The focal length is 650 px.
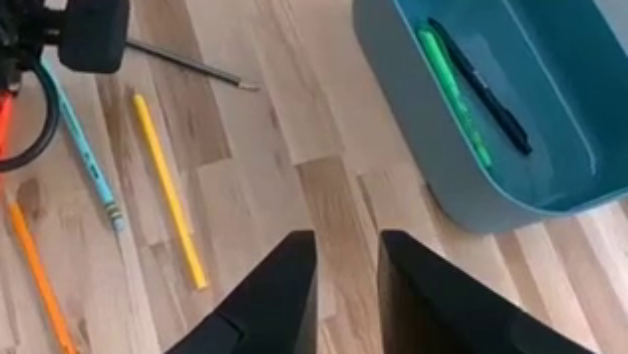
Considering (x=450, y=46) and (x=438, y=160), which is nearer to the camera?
(x=438, y=160)

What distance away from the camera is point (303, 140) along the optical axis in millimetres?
520

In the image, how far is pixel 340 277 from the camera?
0.488 metres

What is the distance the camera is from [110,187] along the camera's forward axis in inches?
19.00

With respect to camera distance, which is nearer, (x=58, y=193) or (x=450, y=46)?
(x=58, y=193)

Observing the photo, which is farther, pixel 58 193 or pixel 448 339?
pixel 58 193

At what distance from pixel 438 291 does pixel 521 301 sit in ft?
1.486

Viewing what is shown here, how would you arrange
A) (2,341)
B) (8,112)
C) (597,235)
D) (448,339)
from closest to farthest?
(448,339) < (2,341) < (8,112) < (597,235)

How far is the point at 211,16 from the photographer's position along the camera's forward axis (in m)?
0.545

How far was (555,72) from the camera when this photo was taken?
563mm

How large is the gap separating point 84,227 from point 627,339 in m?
0.420

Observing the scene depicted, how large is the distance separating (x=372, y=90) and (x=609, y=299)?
0.820 ft

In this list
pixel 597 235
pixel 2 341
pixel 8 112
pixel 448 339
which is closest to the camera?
pixel 448 339

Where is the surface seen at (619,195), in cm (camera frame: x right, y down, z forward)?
(19.7, 1.2, 42.4)

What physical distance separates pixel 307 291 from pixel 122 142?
0.441m

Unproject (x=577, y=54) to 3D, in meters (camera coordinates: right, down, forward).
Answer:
(0.221, -0.103, 0.544)

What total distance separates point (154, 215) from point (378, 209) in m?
0.173

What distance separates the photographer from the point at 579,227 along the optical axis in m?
0.532

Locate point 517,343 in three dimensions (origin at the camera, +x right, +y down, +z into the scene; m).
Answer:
(0.021, 0.017, 0.069)

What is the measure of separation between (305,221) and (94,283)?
16.0cm

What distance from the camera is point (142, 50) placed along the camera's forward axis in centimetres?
52.3

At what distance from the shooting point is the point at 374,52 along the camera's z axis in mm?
523

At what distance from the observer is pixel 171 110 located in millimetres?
510
